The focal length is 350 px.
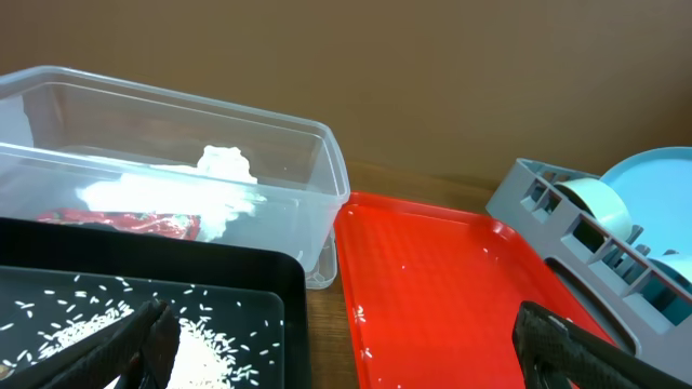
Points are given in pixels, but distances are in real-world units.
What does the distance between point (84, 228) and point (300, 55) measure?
382mm

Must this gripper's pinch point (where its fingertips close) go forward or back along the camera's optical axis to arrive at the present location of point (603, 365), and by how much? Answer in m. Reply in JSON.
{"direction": "back", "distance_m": 0.033}

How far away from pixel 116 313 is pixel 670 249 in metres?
0.644

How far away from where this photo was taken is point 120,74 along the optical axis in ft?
1.703

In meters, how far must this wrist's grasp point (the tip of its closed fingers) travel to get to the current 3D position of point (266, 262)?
0.225

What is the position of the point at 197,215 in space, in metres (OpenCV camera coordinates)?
(-0.127, 0.017, 0.296)

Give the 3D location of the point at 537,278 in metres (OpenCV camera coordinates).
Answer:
(0.250, 0.108, 0.458)

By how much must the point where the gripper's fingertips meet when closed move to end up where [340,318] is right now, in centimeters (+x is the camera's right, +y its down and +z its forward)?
(-0.6, 8.0, 22.9)

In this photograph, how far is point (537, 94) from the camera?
0.626 m

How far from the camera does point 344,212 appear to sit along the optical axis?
47.2 centimetres

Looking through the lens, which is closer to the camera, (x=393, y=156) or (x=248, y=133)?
(x=248, y=133)

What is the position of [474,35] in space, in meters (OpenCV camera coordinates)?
(0.202, -0.256, 0.555)

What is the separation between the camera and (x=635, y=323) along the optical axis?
1.211 feet

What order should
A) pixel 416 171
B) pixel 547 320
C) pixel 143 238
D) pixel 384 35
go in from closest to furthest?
pixel 547 320 → pixel 143 238 → pixel 384 35 → pixel 416 171

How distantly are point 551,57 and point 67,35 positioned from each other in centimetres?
74.6

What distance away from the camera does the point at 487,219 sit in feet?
1.795

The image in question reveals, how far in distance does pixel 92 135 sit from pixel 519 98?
2.137 ft

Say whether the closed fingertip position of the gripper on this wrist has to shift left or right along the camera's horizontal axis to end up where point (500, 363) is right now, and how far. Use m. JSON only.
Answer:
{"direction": "right", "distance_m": 0.144}

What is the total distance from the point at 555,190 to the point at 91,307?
0.547 meters

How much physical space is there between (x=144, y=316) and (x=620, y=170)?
0.699m

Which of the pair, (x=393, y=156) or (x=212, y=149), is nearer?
(x=212, y=149)

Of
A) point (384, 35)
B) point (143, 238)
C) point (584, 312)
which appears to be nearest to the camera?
point (143, 238)

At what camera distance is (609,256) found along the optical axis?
0.417 meters

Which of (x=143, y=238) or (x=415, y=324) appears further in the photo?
(x=415, y=324)

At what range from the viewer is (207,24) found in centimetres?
49.8

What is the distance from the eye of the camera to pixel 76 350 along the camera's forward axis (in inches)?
2.58

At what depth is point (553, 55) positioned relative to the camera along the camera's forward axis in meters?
0.592
